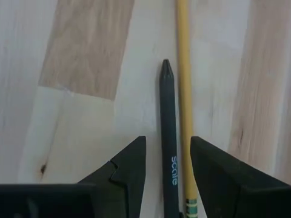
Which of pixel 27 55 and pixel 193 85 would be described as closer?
pixel 27 55

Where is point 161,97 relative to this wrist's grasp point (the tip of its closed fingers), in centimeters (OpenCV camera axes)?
(-0.3, -2.7, 1.6)

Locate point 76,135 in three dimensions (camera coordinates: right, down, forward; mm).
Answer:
(-42, 17, 121)

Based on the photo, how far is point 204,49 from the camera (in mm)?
141

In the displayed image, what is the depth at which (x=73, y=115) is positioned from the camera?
0.398ft

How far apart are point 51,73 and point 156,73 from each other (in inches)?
2.56

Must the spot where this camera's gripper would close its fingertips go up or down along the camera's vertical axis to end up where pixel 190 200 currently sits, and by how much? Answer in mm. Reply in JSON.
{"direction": "down", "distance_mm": 41}

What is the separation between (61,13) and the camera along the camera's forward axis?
122 millimetres

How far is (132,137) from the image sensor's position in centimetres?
12.7

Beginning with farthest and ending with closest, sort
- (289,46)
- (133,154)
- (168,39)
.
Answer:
1. (289,46)
2. (168,39)
3. (133,154)

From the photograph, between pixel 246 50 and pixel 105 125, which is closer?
pixel 105 125

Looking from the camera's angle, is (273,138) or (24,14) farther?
(273,138)

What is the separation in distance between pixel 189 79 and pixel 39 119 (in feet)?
0.32

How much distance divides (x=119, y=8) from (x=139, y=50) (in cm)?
3.0

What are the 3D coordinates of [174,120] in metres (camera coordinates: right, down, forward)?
(0.019, 0.007, 0.125)

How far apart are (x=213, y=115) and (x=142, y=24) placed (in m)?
0.08

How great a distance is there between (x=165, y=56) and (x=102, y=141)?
7.0 centimetres

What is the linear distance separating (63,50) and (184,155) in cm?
10.2

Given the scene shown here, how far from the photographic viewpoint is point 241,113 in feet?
0.48

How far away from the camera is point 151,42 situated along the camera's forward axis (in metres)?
0.13

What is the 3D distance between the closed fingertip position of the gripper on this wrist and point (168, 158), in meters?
0.02

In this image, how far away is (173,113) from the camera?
4.91 inches

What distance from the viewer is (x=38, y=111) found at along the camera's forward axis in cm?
11.8

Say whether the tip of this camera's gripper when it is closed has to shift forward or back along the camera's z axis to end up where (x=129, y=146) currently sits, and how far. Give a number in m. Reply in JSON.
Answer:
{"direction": "back", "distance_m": 0.019}

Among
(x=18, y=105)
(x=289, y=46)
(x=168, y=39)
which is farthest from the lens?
(x=289, y=46)

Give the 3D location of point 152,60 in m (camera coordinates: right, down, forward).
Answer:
(0.005, -0.032, 0.132)

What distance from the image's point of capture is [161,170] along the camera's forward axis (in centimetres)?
12.9
